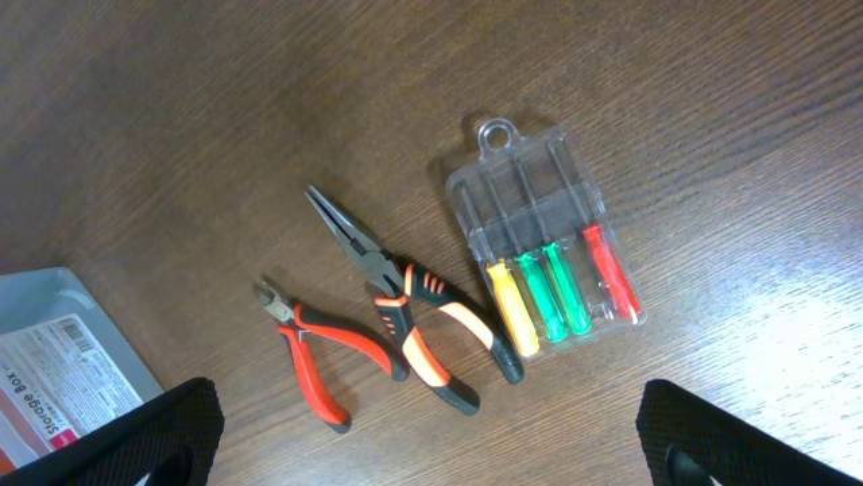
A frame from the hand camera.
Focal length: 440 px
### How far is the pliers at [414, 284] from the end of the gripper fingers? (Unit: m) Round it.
0.16 m, roughly.

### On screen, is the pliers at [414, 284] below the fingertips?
No.

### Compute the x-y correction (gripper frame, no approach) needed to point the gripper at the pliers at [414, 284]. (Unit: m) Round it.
It's 0.01 m to the left and 0.06 m down.

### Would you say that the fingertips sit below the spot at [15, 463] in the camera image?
No.

